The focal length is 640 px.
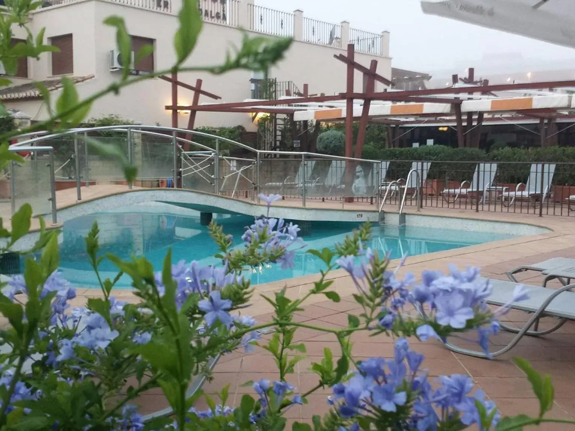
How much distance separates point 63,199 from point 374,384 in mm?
9231

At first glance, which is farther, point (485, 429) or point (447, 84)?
point (447, 84)

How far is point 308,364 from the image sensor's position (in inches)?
126

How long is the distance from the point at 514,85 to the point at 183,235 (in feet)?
20.0

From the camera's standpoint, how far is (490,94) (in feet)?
58.1

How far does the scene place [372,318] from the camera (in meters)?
0.81

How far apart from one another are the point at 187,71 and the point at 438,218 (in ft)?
35.3

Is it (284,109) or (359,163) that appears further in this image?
(284,109)

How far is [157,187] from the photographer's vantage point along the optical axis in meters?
11.8

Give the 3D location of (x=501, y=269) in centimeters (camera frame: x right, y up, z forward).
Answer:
(189, -48, 562)

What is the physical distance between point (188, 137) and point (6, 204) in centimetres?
970

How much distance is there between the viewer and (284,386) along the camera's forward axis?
1.01 meters

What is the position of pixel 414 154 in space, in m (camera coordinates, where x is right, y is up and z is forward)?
(3.11, 1.50, 15.71)

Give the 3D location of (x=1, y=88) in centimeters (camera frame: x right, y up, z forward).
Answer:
(-43, 19, 98)

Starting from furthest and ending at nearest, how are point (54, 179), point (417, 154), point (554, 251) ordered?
point (417, 154) > point (54, 179) > point (554, 251)

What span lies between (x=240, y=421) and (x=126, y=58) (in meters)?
0.57

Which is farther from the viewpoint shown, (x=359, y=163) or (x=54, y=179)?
(x=359, y=163)

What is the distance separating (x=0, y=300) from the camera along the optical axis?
73 cm

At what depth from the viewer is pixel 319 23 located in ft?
89.2

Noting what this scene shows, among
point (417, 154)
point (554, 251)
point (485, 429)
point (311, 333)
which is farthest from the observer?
point (417, 154)

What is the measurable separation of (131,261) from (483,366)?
3.01 m

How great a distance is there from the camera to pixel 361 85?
99.1 feet

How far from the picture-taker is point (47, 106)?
0.55m
